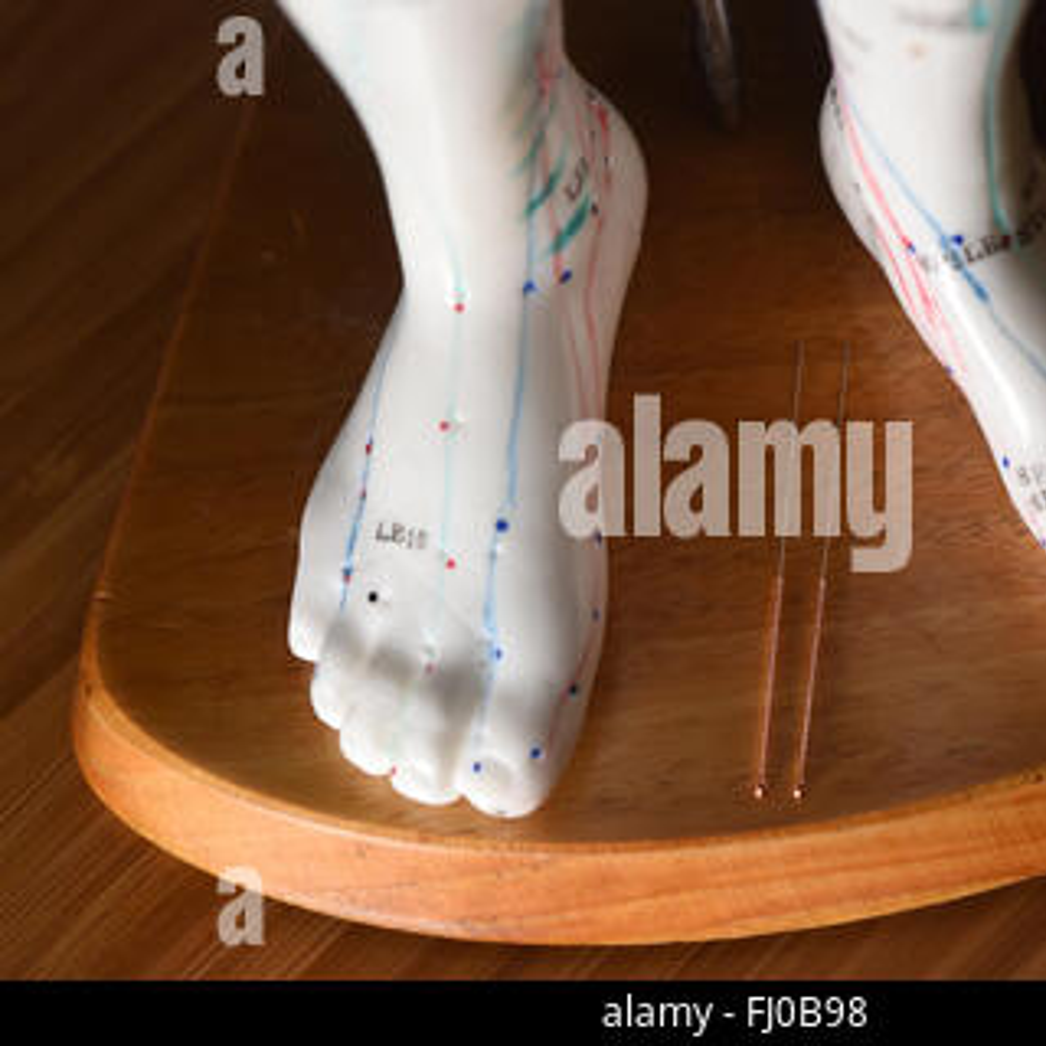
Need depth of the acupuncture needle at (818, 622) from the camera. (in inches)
Somewhere near 14.6in.
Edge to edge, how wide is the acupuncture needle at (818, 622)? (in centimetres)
About 0.1cm across.
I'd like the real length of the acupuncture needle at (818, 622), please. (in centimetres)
It's about 5.0cm long.
